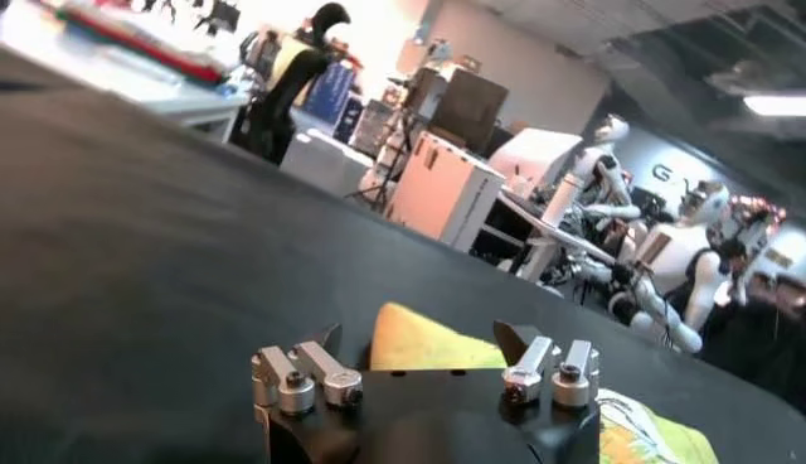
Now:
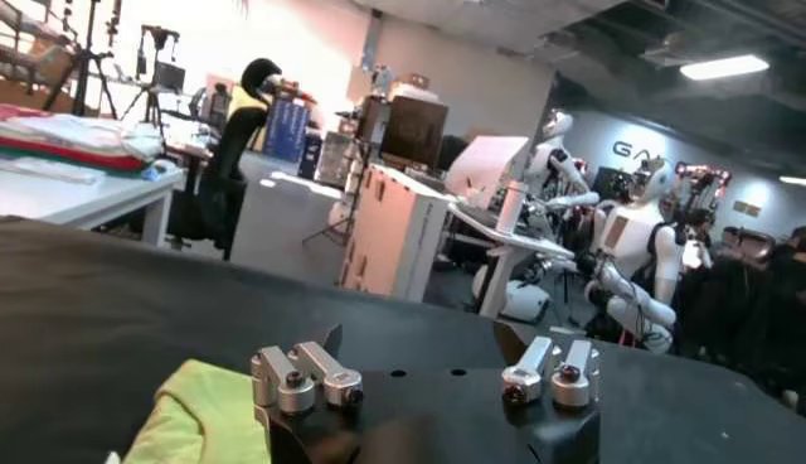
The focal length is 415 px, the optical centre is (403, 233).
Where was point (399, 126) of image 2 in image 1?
[455, 100]
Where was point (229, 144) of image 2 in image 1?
[286, 86]
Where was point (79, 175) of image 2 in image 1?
[164, 74]
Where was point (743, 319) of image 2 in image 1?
[762, 364]
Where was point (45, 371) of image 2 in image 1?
[165, 232]
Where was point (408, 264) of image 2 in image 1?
[452, 235]
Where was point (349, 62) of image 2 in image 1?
[405, 31]
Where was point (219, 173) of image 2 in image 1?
[271, 112]
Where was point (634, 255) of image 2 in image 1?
[670, 275]
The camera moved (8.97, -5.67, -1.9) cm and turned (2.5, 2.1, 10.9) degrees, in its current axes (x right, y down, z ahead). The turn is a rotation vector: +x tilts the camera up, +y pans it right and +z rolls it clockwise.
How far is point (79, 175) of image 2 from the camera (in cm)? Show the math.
Match in image 1: (164, 74)
Lens distortion: small
Corrected for the turn = (164, 74) rotated by (-2.5, -2.1, -10.9) degrees = (122, 141)
Parallax in x = 122 - 79 = 43 px
Pixels from centre = 122 - 403 = -281 px
Depth = (focal length * move right - pixels from centre * move ahead) / parallax = (415 * 8.97 - (-281) * (-1.9)) / 43 = (3722.55 - 533.9) / 43 = 3188.65 / 43 = 74.2 cm
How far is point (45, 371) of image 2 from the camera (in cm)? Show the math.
Match in image 1: (165, 232)
Lens distortion: small
Corrected for the turn = (165, 232) rotated by (-2.5, -2.1, -10.9) degrees = (150, 298)
Parallax in x = 150 - 45 = 105 px
Pixels from centre = 150 - 403 = -253 px
Depth = (focal length * move right - pixels from centre * move ahead) / parallax = (415 * 8.97 - (-253) * (-1.9)) / 105 = (3722.55 - 480.7) / 105 = 3241.85 / 105 = 30.9 cm
